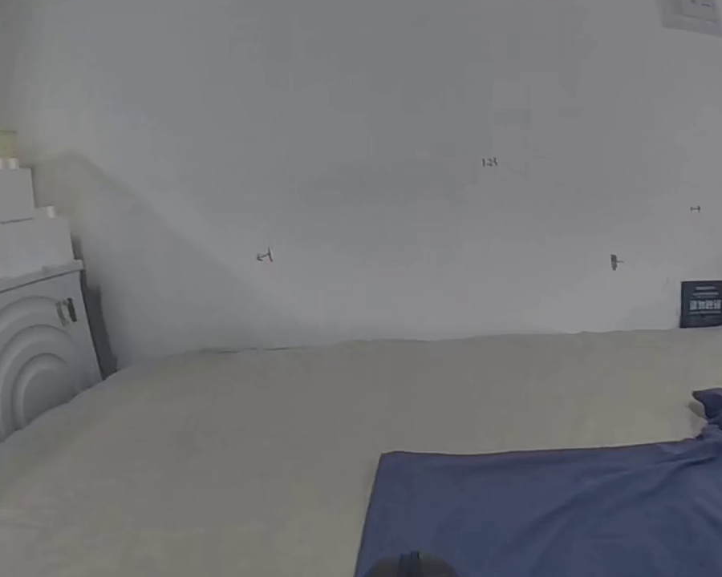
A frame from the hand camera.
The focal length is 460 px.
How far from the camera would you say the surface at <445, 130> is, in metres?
1.173 m.
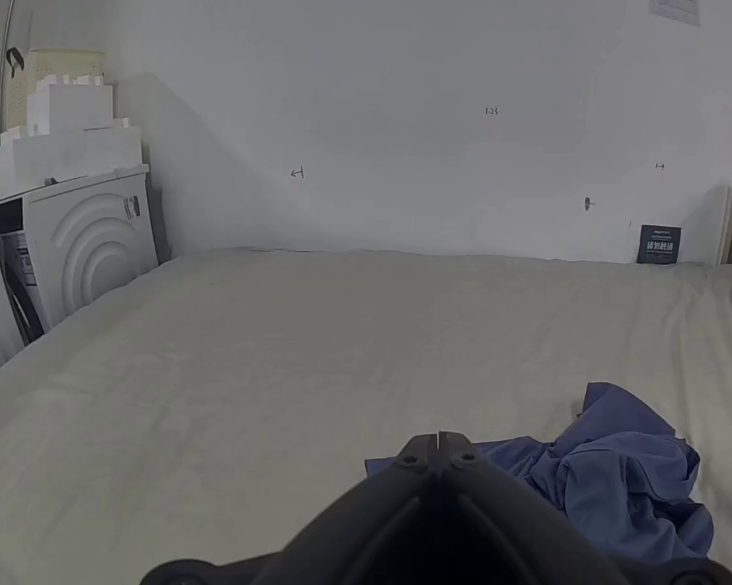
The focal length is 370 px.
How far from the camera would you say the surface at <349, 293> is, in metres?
0.861 m.
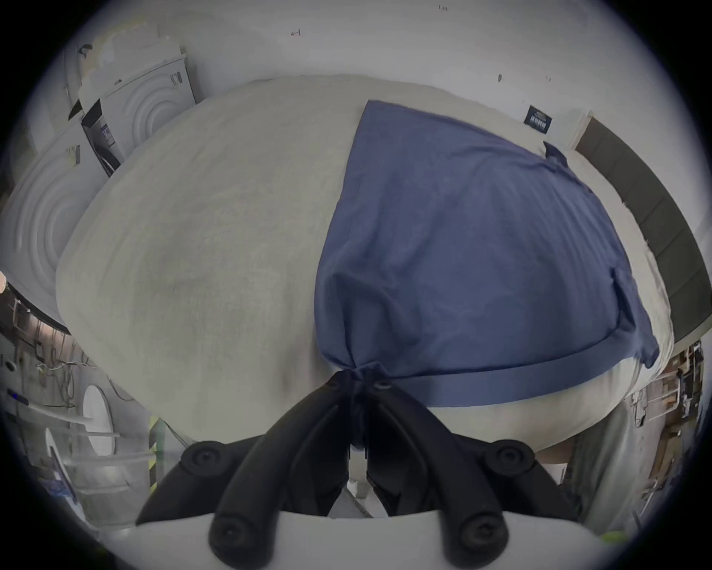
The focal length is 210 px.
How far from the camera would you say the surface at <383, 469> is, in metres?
0.069 m.
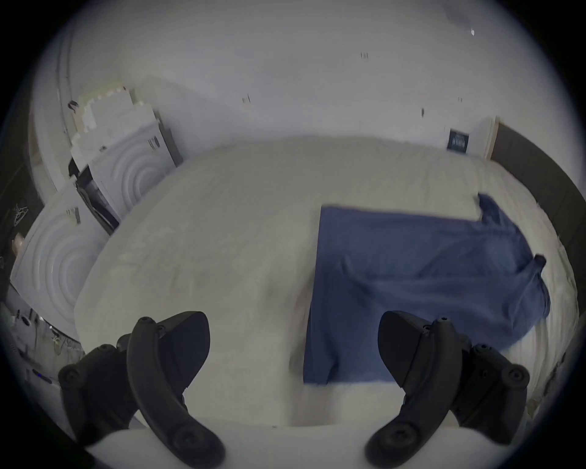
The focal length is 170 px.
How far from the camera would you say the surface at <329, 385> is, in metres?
0.155 m.
